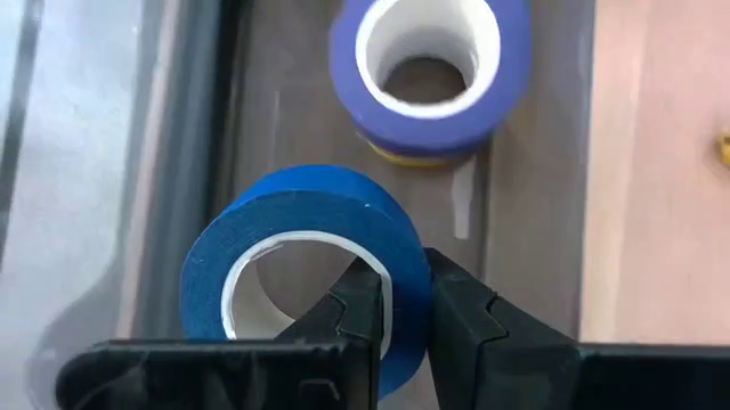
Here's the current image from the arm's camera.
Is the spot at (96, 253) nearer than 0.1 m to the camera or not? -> No
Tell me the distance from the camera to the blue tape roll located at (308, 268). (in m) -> 0.166 m
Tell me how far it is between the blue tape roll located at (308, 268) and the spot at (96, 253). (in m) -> 0.113 m
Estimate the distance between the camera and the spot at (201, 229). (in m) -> 0.168 m
